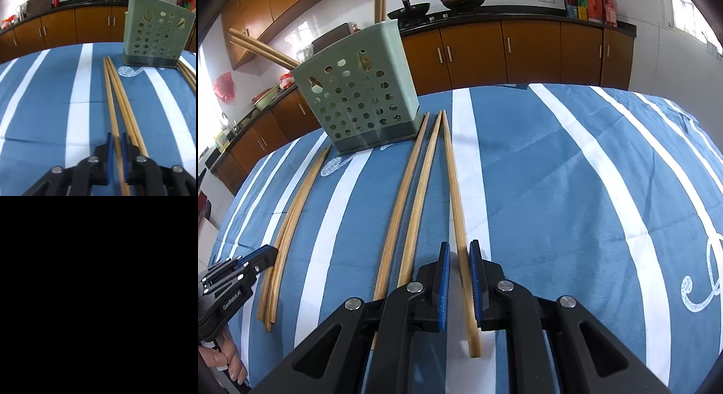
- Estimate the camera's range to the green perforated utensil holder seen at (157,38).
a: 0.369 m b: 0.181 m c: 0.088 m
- b
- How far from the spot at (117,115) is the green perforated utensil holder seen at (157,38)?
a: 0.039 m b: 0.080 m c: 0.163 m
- c
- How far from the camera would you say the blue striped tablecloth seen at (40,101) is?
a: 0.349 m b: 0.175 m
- b
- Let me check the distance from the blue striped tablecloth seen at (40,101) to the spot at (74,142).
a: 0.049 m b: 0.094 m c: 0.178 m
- b
